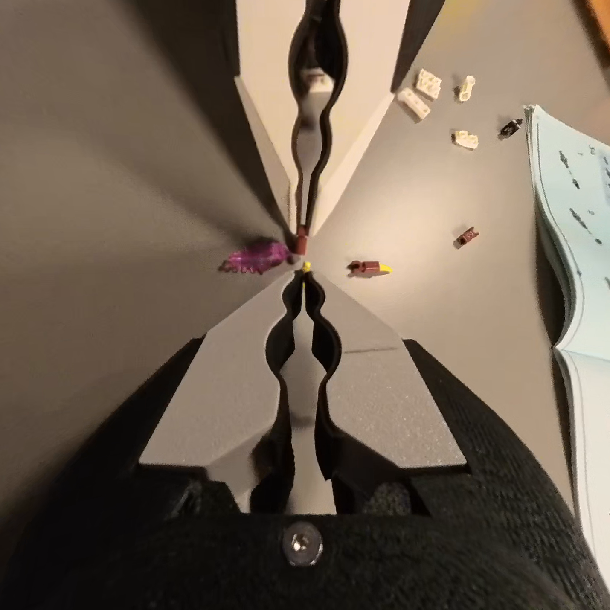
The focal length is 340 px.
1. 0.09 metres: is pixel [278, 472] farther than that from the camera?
Yes
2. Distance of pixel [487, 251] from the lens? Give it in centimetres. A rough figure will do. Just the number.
21
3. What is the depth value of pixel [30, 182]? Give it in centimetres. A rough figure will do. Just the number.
13
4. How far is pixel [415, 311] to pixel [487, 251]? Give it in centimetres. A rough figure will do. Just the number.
7
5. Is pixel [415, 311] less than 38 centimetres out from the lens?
Yes
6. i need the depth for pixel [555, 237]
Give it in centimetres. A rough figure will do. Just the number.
22
